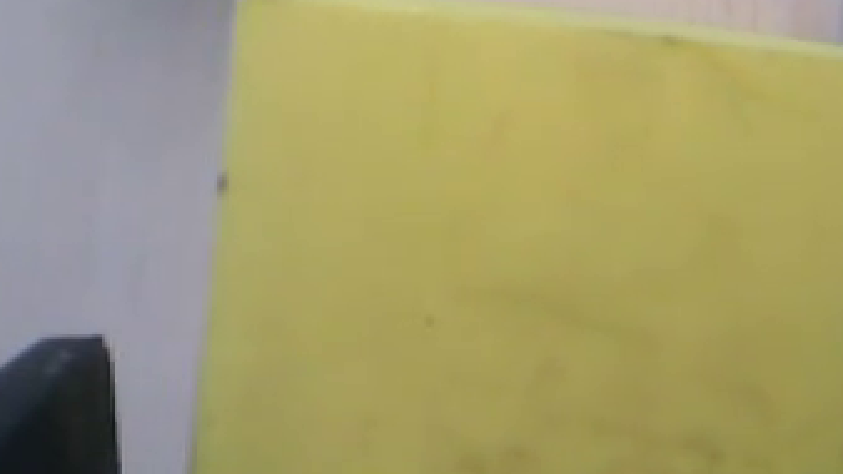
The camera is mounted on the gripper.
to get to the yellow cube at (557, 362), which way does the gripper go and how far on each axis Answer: Right: 0.5 cm, up: 1.5 cm, back: 1.2 cm.
